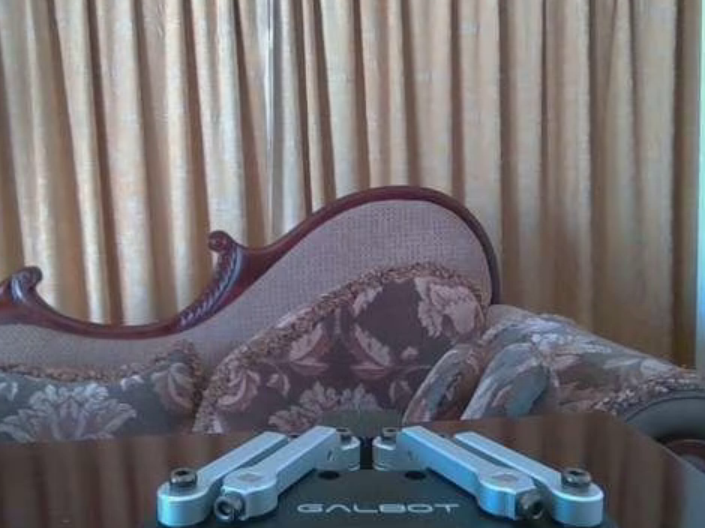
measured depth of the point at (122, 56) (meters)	2.102
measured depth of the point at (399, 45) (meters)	2.229
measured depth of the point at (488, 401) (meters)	0.936
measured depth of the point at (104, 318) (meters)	2.156
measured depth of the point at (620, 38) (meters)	2.301
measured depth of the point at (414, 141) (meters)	2.263
